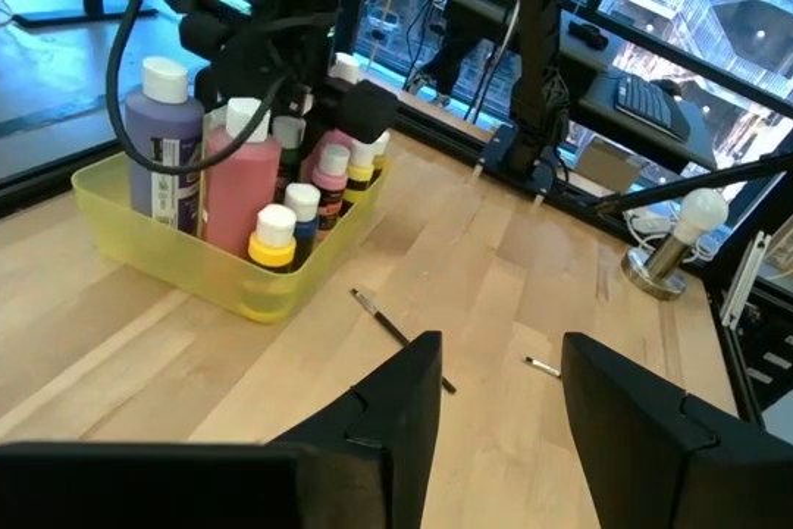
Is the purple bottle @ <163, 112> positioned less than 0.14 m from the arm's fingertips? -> no
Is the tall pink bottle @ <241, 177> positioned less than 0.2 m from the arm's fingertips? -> no
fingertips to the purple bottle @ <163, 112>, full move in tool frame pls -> 0.216 m to the left, 0.046 m up and 0.250 m forward
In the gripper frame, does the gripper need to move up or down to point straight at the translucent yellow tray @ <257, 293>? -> down
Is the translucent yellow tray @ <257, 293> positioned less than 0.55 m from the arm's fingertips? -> yes
